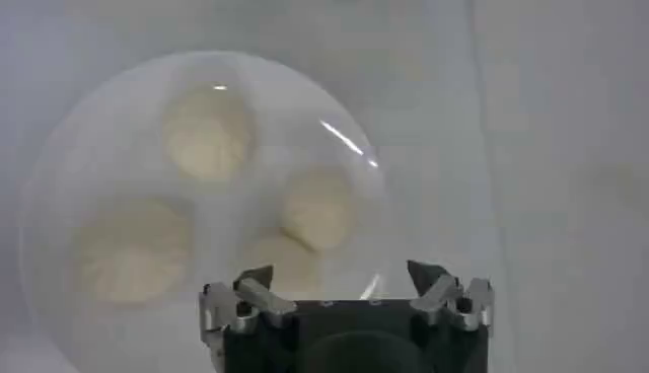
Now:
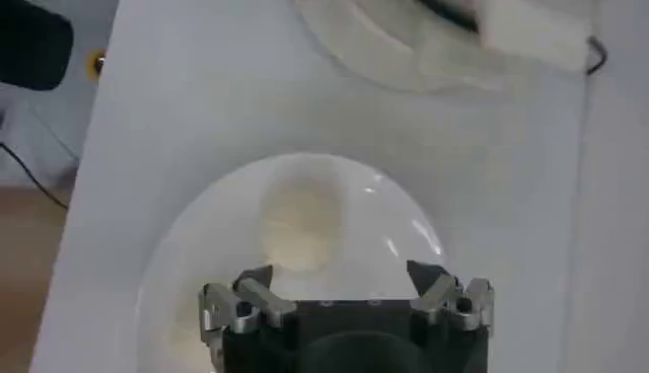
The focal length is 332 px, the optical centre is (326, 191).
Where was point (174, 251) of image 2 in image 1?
[61, 175]
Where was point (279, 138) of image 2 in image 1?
[166, 48]
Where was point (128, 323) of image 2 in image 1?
[19, 274]
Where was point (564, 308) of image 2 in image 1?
[493, 184]
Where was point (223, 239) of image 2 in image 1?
[122, 158]
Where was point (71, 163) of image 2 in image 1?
out of view
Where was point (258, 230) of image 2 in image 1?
[162, 144]
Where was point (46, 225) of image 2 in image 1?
out of view
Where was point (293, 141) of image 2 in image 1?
[183, 50]
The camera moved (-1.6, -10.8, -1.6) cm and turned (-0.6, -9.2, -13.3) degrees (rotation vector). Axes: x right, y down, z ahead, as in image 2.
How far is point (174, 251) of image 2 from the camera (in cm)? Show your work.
In image 1: (61, 175)
Lens distortion: small
With the camera's turn undone = (61, 175) rotated by (0.6, 9.2, 13.3) degrees = (148, 125)
Shift in y = 125 − 251 = -126 px
Pixels from centre = 125 − 191 = -66 px
Depth = (focal length × move down − pixels from centre × move ahead) / shift = (332 × (-10.8) − (-66) × (-1.6)) / (-126) = (-3585.6 − 105.6) / (-126) = -3691.2 / (-126) = 29.3 cm
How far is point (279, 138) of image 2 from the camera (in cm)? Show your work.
In image 1: (166, 48)
Lens distortion: small
With the camera's turn undone = (166, 48) rotated by (0.6, 9.2, 13.3) degrees = (261, 26)
Shift in y = 26 − 138 = -112 px
Pixels from centre = 26 − 191 = -165 px
Depth = (focal length × move down − pixels from centre × move ahead) / shift = (332 × (-10.8) − (-165) × (-1.6)) / (-112) = (-3585.6 − 264) / (-112) = -3849.6 / (-112) = 34.4 cm
